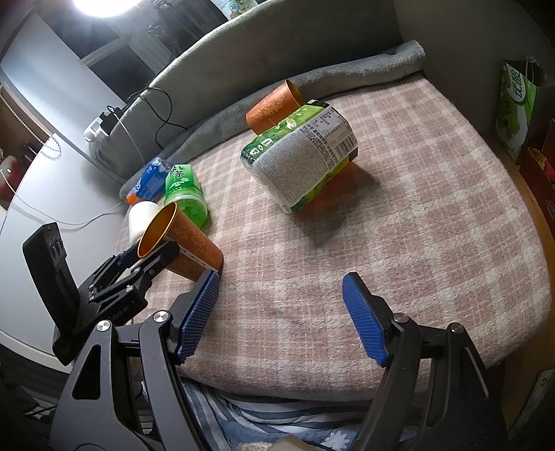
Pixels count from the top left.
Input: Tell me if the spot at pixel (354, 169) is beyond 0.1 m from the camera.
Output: yes
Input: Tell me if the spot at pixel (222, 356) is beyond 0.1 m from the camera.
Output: yes
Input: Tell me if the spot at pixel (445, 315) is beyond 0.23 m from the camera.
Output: no
